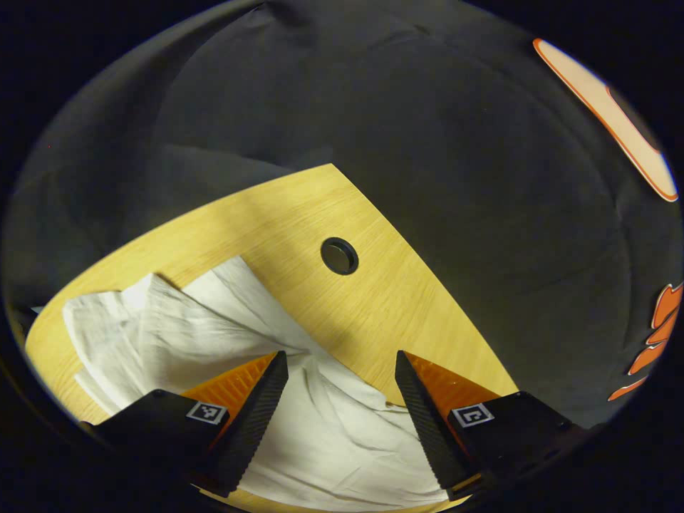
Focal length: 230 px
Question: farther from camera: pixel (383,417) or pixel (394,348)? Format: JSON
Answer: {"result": "pixel (394,348)"}

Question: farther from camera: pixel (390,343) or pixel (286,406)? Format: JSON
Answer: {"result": "pixel (390,343)"}

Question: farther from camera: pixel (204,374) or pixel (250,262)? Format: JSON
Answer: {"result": "pixel (250,262)"}

